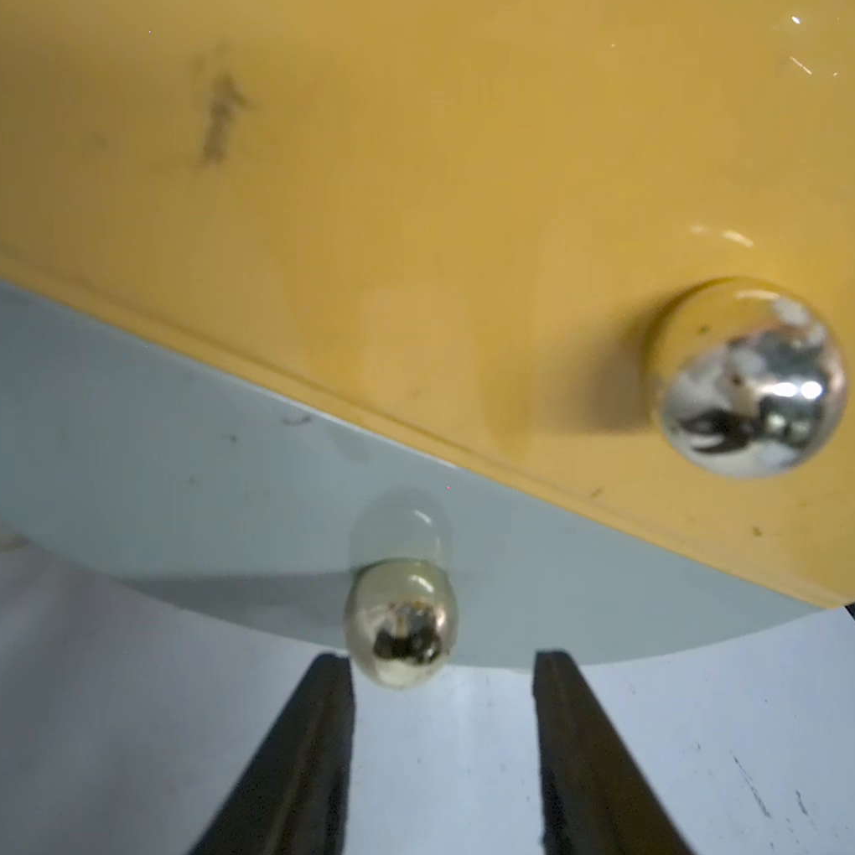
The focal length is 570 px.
1. Is the round metal knob at pixel (762, 329) right of the gripper or left of it?
Easy: right.
2. Before approaching the yellow drawer at pixel (365, 123), how far must I move horizontally and vertically to be lined up in cm?
Jog 1 cm to the left and 8 cm up.
3. in gripper-cam coordinates, is the round metal knob at pixel (762, 329) an up move or a down move?
Camera frame says up.
